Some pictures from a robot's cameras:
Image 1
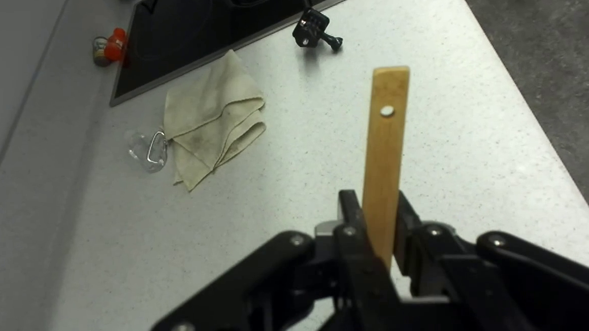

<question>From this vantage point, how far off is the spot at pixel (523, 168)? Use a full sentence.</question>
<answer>From the viewpoint of this photo, the spot at pixel (523, 168) is 31.2 centimeters away.</answer>
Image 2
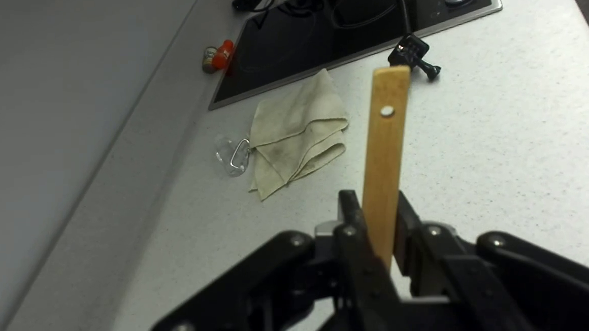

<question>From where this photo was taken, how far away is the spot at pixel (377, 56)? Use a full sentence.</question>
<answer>Relative to the camera, the spot at pixel (377, 56) sits at a depth of 53.3 centimeters.</answer>
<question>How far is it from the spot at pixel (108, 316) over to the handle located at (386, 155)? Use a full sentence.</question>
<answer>The distance of the spot at pixel (108, 316) from the handle located at (386, 155) is about 50.5 centimeters.</answer>
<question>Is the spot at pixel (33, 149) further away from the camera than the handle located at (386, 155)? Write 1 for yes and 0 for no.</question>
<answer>1</answer>
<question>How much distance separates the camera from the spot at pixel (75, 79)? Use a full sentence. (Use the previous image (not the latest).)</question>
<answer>The range from the camera to the spot at pixel (75, 79) is 67.8 centimeters.</answer>
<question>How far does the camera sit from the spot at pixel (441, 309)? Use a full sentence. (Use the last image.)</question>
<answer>From the lens, the spot at pixel (441, 309) is about 9.2 centimeters away.</answer>
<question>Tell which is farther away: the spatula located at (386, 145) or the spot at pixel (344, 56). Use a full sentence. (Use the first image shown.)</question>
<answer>Checking the spatula located at (386, 145) against the spot at pixel (344, 56), the farther from the camera turns out to be the spot at pixel (344, 56).</answer>
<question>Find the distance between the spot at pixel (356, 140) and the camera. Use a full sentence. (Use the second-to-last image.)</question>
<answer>The distance from the camera to the spot at pixel (356, 140) is 39.7 centimeters.</answer>
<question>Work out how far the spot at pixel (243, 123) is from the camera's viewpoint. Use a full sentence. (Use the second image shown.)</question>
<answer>The spot at pixel (243, 123) lies at roughly 61.4 centimeters from the camera.</answer>
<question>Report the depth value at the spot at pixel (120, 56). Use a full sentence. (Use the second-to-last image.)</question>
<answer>Looking through the camera, the spot at pixel (120, 56) is about 73.1 centimeters away.</answer>
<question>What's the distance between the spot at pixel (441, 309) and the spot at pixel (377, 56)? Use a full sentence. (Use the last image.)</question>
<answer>The 3D distance between the spot at pixel (441, 309) and the spot at pixel (377, 56) comes to 48.8 centimeters.</answer>
